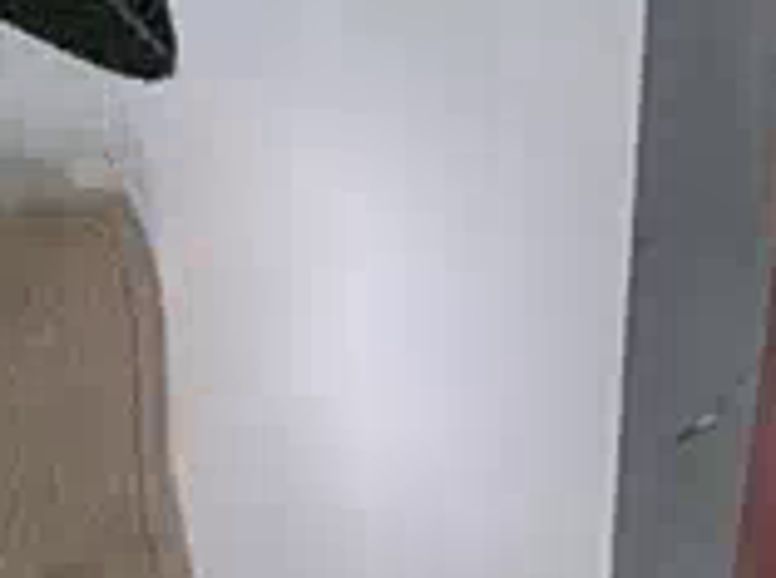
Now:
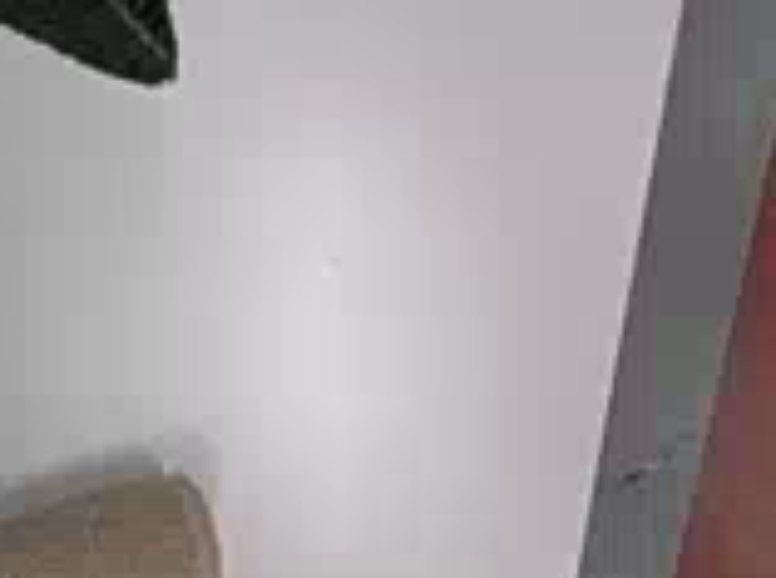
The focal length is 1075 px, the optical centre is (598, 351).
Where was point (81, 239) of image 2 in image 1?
[11, 84]
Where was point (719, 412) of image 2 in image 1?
[769, 364]
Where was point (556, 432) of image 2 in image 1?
[574, 318]
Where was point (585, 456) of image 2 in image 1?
[609, 347]
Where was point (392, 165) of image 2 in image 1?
[354, 9]
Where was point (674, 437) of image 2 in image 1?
[726, 392]
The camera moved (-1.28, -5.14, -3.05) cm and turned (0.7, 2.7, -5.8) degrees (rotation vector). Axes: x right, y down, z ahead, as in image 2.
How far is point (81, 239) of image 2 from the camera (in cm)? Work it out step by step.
Match in image 1: (11, 84)
Lens distortion: small
Without the rotation = (11, 84) rotated by (-0.7, -2.7, 5.8) degrees = (-24, 29)
Parallax in y = 29 - 239 = -210 px
Pixels from centre = 29 - 351 = -322 px
Depth = (focal length * move down - pixels from centre * move ahead) / parallax = (1075 * (-5.14) - (-322) * (-3.05)) / (-210) = (-5525.5 - 982.1) / (-210) = -6507.6 / (-210) = 31.0 cm
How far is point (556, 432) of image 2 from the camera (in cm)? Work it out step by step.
Match in image 1: (574, 318)
Lens distortion: small
Without the rotation = (574, 318) rotated by (-0.7, -2.7, 5.8) degrees = (526, 326)
Parallax in y = 326 - 432 = -106 px
Pixels from centre = 326 - 351 = -25 px
Depth = (focal length * move down - pixels from centre * move ahead) / parallax = (1075 * (-5.14) - (-25) * (-3.05)) / (-106) = (-5525.5 - 76.25) / (-106) = -5601.75 / (-106) = 52.8 cm
